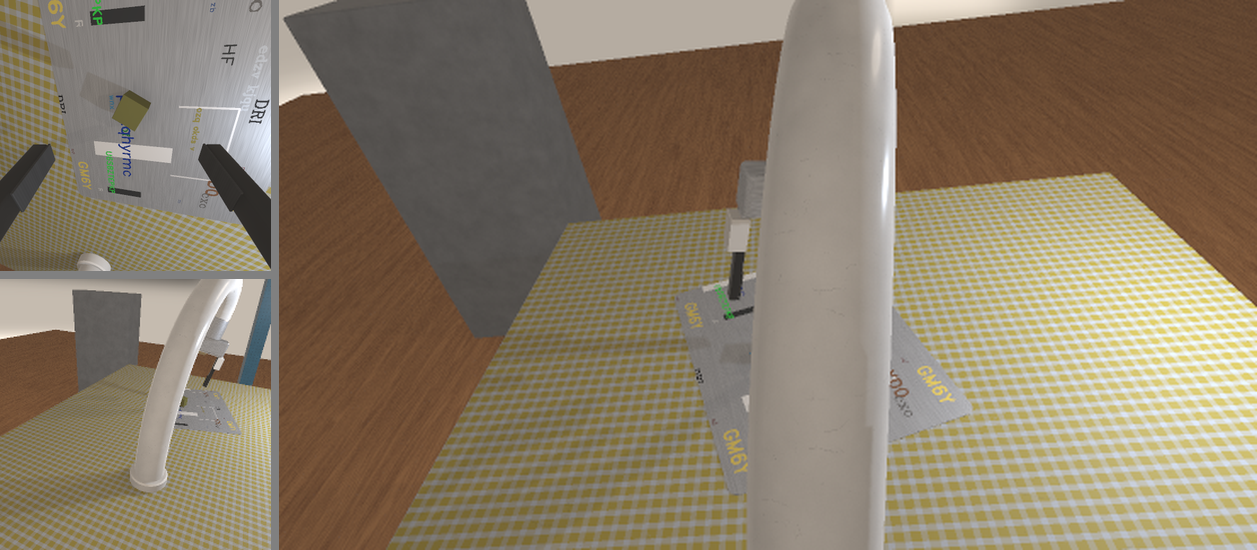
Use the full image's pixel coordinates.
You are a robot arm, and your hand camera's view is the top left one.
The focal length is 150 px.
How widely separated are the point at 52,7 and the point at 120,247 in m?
0.453

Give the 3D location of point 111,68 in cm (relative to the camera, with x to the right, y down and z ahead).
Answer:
(-3.2, -8.5, 19.0)

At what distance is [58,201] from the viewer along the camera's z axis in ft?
1.071

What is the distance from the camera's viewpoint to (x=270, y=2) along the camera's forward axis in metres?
0.144

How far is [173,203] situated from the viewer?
26.6 centimetres

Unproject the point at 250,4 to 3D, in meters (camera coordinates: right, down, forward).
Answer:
(0.104, -0.120, 0.146)

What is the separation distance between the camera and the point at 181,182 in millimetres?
244

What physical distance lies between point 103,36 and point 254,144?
0.740ft

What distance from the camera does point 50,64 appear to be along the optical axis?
20.2cm

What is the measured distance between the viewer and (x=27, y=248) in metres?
0.457

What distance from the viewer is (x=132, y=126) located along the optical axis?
0.183m

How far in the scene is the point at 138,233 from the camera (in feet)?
1.049
